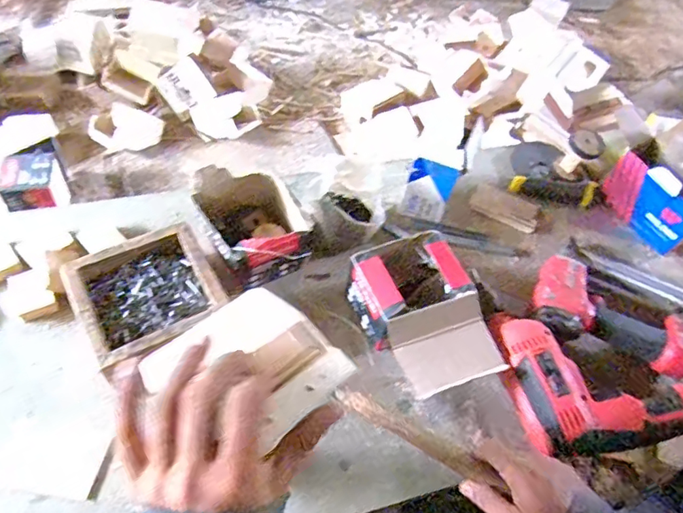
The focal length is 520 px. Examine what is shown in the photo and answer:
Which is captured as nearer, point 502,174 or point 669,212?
point 669,212

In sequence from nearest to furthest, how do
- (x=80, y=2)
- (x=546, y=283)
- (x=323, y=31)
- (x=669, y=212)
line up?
(x=546, y=283) → (x=669, y=212) → (x=80, y=2) → (x=323, y=31)

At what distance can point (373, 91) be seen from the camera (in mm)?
1169

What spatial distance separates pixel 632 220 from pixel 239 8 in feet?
4.053

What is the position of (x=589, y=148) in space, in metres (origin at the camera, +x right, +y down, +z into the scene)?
(0.353, -0.155, 0.745)

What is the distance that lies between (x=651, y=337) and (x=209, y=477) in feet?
1.836

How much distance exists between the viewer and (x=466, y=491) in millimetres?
486

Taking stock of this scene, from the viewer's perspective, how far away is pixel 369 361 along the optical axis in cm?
61.3

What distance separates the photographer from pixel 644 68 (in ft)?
4.574

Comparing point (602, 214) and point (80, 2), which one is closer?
point (602, 214)

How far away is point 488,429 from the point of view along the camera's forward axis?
59.6 centimetres

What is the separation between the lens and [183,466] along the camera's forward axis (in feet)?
0.917

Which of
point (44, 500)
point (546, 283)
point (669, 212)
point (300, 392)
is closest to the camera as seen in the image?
point (300, 392)

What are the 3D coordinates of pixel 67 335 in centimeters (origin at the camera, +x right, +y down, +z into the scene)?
(-31.0, 8.9, 58.9)

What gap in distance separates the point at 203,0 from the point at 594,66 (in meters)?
1.060

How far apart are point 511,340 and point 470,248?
0.155 meters

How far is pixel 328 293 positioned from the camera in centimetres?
64.9

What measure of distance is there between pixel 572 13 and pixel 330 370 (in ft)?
5.314

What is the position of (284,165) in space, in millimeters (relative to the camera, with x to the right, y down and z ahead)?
(-120, -192, 1109)

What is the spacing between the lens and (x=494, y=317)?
60.8 cm

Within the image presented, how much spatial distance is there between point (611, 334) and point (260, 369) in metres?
0.469

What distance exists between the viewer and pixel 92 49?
3.623ft

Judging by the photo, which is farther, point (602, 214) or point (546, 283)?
point (602, 214)
